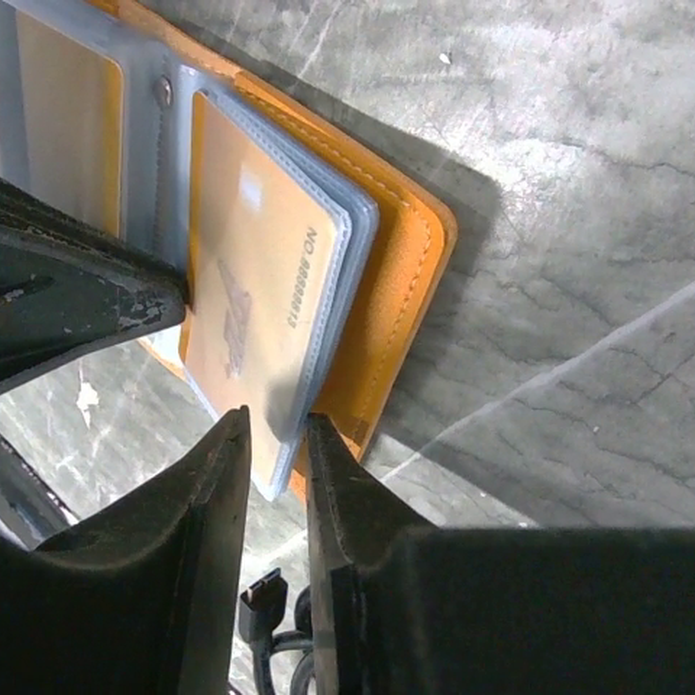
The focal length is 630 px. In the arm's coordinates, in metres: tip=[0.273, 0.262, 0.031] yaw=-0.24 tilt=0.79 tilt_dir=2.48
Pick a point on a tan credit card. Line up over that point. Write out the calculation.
Tan credit card: at (264, 235)
Going straight down, the gripper lands at: (283, 418)
Error right in the picture ≈ -0.007 m
Error up in the picture ≈ 0.044 m
Picture right, in the arm's axes = (cos(yaw), sin(yaw)) = (cos(-0.24), sin(-0.24)) = (0.971, -0.238)
Picture up, in the arm's axes = (-sin(yaw), cos(yaw)) = (0.238, 0.971)
Move = error right · picture right + error up · picture up = -0.007 · (0.971, -0.238) + 0.044 · (0.238, 0.971) = (0.004, 0.044) m
Target = tip + move = (0.273, 0.262) + (0.004, 0.044) = (0.277, 0.306) m
Length of the move = √(0.004² + 0.044²) = 0.044 m
Lined up already (within 0.02 m)? 0.044 ≥ 0.02, so no
